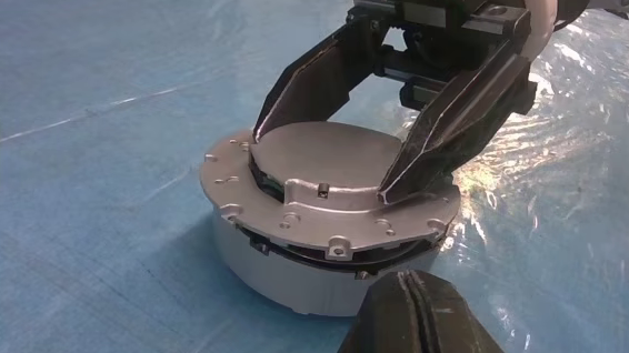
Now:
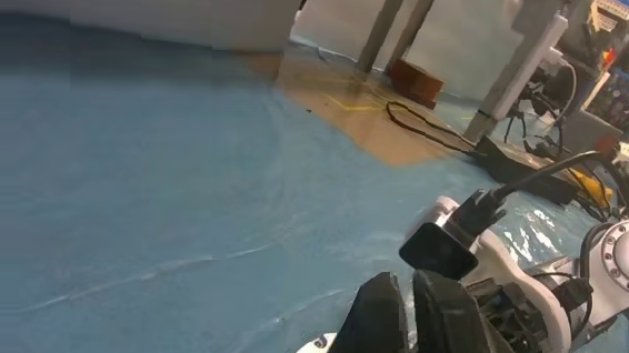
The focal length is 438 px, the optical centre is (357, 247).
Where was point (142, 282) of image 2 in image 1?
[70, 124]
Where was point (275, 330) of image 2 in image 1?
hidden
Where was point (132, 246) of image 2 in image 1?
[54, 95]
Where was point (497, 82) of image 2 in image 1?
out of view
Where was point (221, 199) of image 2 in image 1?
[155, 42]
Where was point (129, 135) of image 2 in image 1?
out of view
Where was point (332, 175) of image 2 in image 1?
[285, 6]
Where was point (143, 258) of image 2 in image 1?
[68, 103]
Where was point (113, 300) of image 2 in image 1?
[38, 143]
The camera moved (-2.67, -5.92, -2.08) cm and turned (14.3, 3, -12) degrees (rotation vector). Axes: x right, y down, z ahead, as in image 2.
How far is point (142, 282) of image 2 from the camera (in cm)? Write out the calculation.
Same point in image 1: (70, 124)
Lens distortion: too large to triangulate
Estimated depth ≈ 24.6 cm
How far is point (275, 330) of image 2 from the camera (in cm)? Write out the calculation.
Same point in image 1: hidden, so can't triangulate
Estimated depth ≈ 26.0 cm
